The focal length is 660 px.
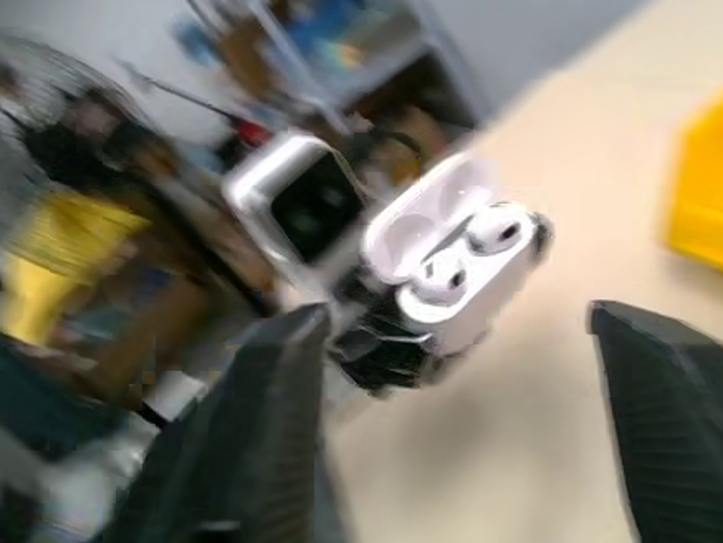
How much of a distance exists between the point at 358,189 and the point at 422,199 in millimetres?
90

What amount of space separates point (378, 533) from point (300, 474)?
29.6cm

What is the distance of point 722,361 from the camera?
0.238ft

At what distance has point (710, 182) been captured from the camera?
1.137 ft

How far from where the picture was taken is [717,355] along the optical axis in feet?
0.241

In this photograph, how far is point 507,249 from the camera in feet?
0.707

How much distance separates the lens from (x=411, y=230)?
208mm

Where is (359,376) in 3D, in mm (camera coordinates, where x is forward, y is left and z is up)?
(252, 0, -40)

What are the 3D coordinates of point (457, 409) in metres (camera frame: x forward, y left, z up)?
(0.379, -0.056, -0.081)

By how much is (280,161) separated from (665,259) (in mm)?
235

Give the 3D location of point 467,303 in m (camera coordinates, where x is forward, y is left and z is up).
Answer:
(0.210, -0.034, -0.010)

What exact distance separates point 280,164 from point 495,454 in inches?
7.33

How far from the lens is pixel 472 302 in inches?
8.30

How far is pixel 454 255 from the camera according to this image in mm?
212

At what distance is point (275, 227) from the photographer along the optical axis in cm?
27.5

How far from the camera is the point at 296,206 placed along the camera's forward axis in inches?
10.79

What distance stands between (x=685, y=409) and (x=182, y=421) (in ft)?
0.181
